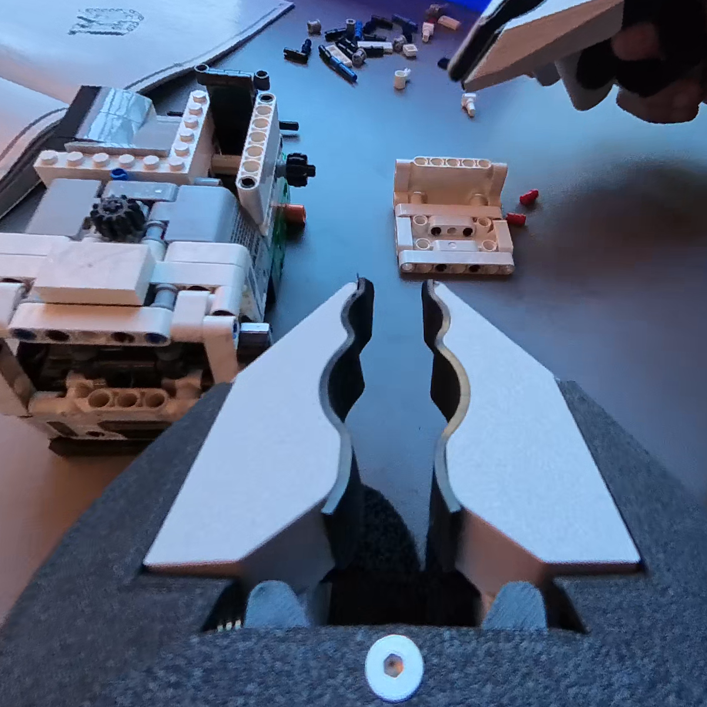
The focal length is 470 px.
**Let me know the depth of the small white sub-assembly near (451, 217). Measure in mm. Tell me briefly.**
The range from the camera to the small white sub-assembly near (451, 217) is 231 millimetres.

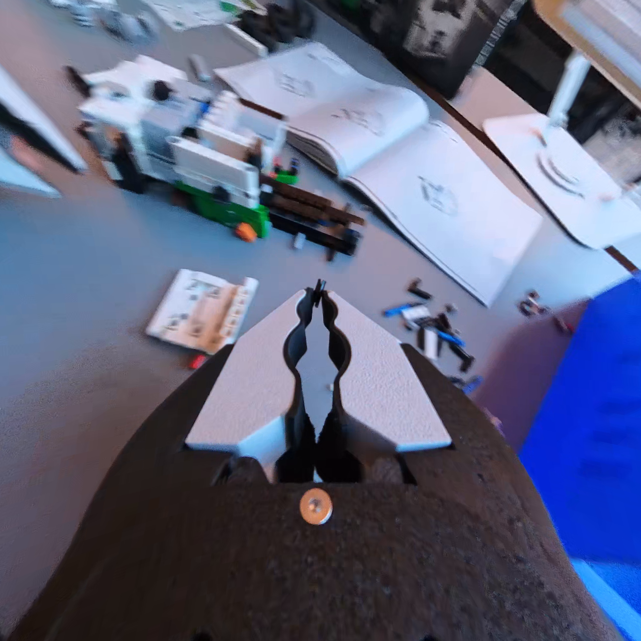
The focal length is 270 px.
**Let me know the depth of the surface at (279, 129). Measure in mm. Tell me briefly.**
The range from the camera to the surface at (279, 129) is 203 millimetres.

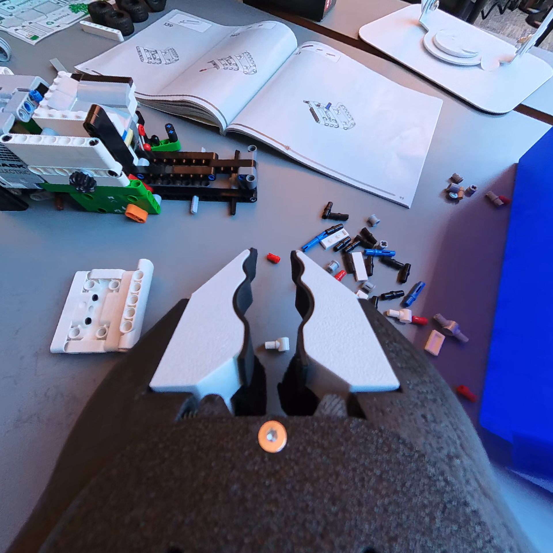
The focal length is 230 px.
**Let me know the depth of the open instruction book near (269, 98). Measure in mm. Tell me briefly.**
The range from the camera to the open instruction book near (269, 98) is 240 millimetres.

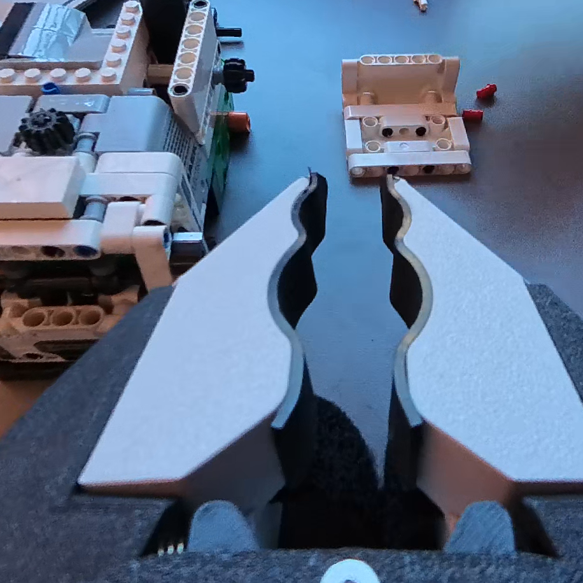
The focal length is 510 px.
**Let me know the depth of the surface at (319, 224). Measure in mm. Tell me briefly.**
The range from the camera to the surface at (319, 224) is 133 millimetres.

